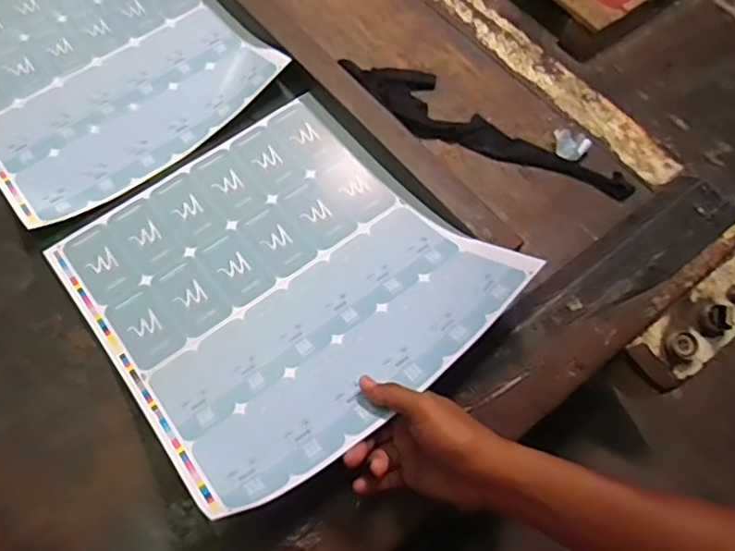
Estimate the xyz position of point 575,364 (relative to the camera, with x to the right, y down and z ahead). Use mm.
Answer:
(201, 87, 599)

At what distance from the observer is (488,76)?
0.774 meters

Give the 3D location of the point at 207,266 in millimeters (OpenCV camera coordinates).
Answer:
(-173, -9, 640)

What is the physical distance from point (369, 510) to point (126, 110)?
545mm

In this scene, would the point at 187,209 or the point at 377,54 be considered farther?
the point at 377,54

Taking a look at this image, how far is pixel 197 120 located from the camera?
28.41 inches

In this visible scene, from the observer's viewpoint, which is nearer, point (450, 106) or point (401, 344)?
point (401, 344)

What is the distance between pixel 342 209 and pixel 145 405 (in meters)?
0.292

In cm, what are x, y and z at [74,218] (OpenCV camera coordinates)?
(-32.9, -6.4, 65.7)

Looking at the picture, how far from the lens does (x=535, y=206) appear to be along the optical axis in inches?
27.44

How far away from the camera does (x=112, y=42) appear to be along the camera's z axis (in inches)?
30.42

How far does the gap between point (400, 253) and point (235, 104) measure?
0.284 m

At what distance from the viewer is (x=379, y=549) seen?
1.721ft

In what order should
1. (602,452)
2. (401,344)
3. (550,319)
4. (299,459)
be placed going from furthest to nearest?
(602,452), (550,319), (401,344), (299,459)

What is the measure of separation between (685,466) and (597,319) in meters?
1.049

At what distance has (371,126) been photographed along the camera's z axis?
2.248 feet

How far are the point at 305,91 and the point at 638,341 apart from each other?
0.473 meters

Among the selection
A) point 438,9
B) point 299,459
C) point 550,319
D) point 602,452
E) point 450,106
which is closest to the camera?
point 299,459

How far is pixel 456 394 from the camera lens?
1.923 feet

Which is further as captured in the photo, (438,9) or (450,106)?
(438,9)

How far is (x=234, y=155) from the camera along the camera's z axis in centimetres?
70.1

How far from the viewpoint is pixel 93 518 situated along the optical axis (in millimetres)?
535

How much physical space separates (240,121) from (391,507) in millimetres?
473
